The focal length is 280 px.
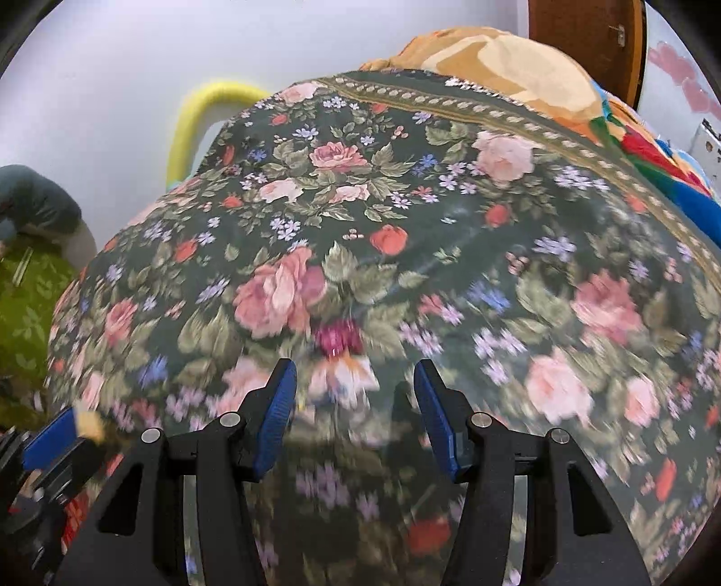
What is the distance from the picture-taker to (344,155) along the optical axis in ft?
0.842

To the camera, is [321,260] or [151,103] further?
[151,103]

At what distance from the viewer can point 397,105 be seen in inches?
9.88

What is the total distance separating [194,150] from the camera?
2.271 feet

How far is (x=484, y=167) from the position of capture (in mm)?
188

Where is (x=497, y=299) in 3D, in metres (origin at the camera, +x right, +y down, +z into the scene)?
(0.088, 0.001, 0.152)

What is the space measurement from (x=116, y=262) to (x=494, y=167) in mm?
358

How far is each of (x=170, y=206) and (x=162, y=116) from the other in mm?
664

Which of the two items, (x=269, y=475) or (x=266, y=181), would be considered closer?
(x=269, y=475)

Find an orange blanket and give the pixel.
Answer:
[518,59]

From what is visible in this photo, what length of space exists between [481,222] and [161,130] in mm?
902

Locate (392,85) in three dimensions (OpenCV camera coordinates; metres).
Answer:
(0.049, -0.258, 0.263)

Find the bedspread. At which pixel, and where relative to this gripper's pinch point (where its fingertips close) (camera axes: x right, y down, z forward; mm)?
[406,203], offset (42, -110, 77)

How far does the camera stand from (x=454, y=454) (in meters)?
0.066

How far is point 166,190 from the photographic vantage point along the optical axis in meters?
0.712

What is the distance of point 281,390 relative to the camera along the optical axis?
9.7 cm

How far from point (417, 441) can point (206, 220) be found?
23.8cm

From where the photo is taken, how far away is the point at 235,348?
0.484 ft

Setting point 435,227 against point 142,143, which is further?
point 142,143
